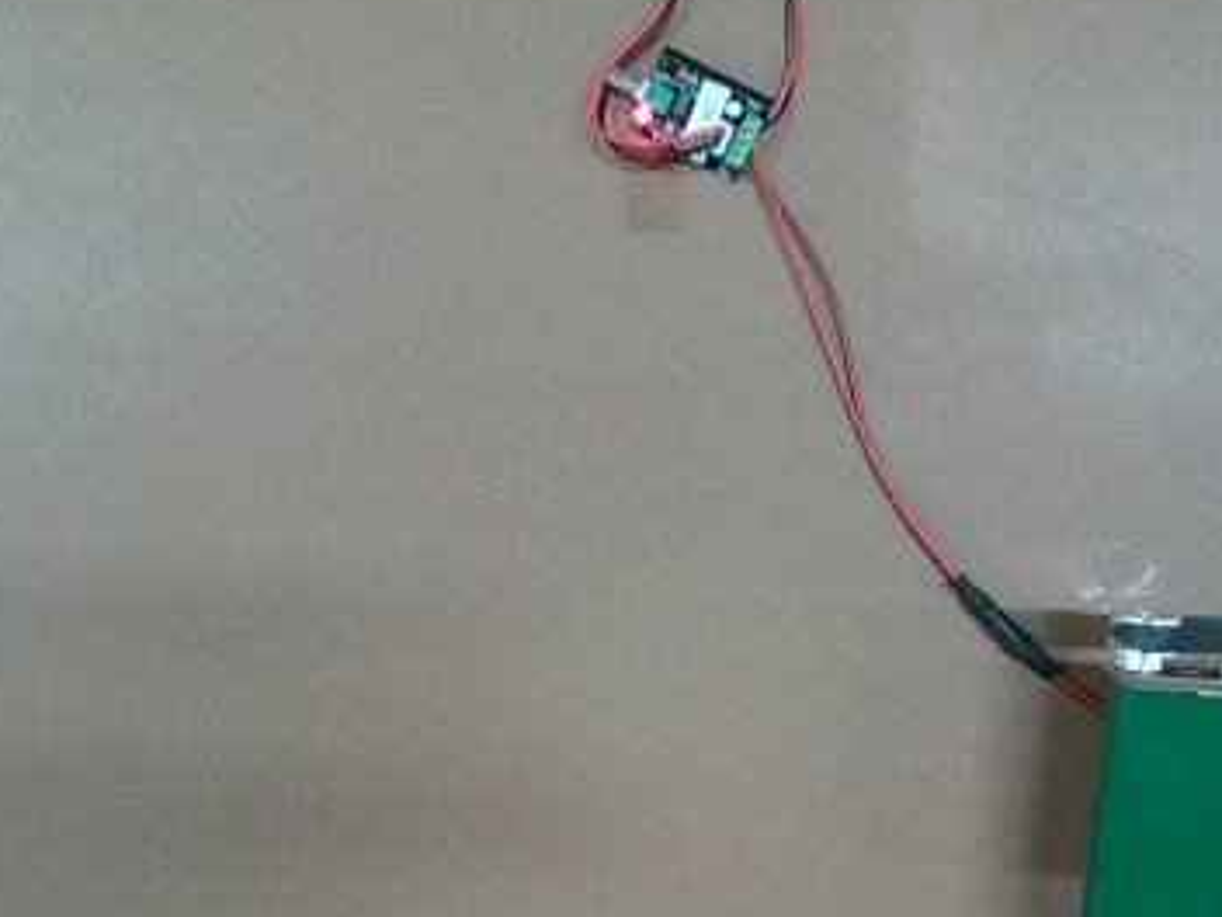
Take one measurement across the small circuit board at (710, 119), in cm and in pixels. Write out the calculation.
Real size ≈ 5.1 cm
Endpoints: (639, 83), (754, 141)
Size in the image = √((754 - 639)² + (141 - 83)²) = 129 px
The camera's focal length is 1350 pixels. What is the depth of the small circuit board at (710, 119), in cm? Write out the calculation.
Distance from the camera = focal length · real size / size in the image = 1350 · 5.1 / 129 = 53.4 cm
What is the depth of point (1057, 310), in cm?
55.4
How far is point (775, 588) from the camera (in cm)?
57.3
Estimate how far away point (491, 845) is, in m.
0.592
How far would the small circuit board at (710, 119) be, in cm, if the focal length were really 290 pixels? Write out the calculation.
Distance from the camera = focal length · real size / size in the image = 290 · 5.1 / 129 = 11.5 cm
